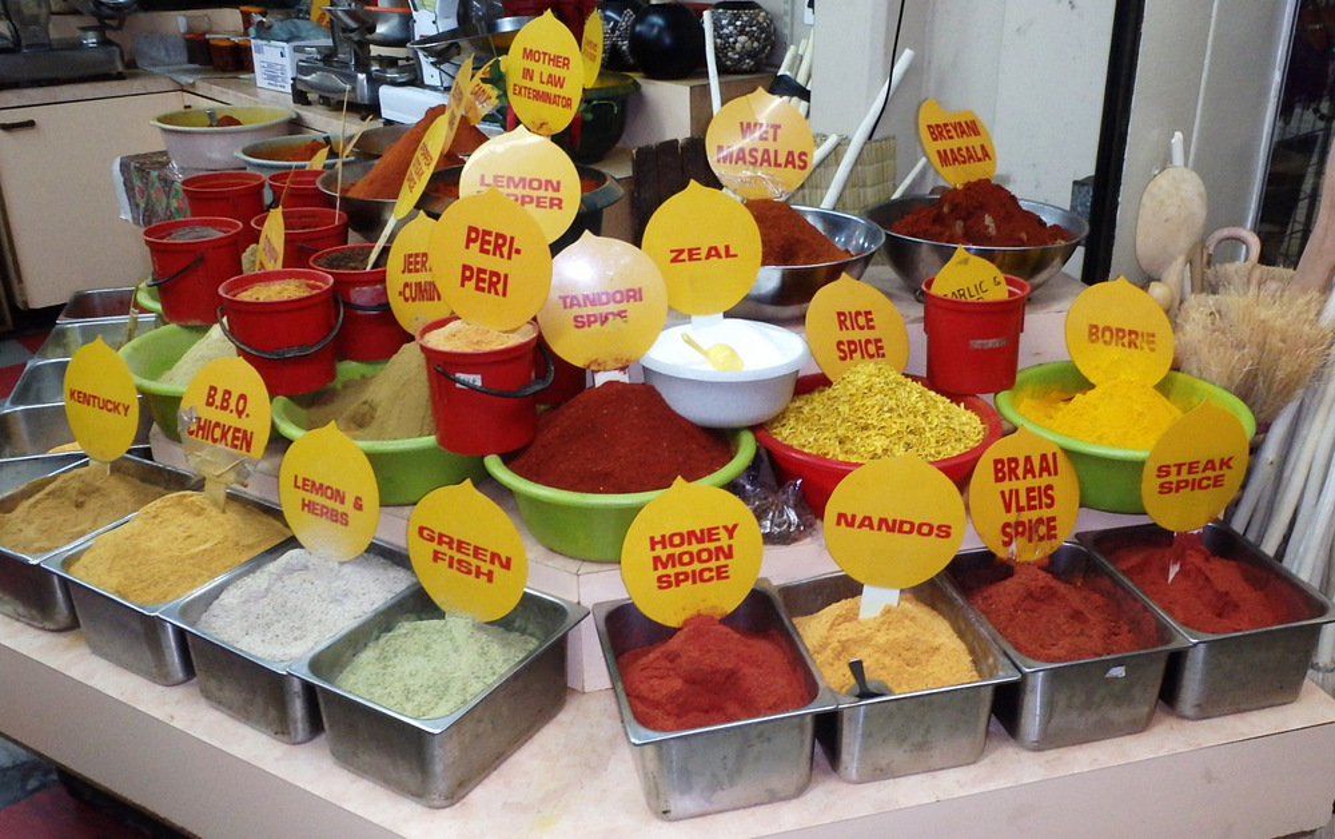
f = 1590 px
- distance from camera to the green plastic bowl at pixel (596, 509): 1.999 meters
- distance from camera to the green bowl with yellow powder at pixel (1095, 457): 2.151 meters
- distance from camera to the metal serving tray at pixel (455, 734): 1.846 meters
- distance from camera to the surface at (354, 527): 2.080 meters
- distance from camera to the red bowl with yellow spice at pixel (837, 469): 2.097 meters
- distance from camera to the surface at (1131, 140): 2.916 meters
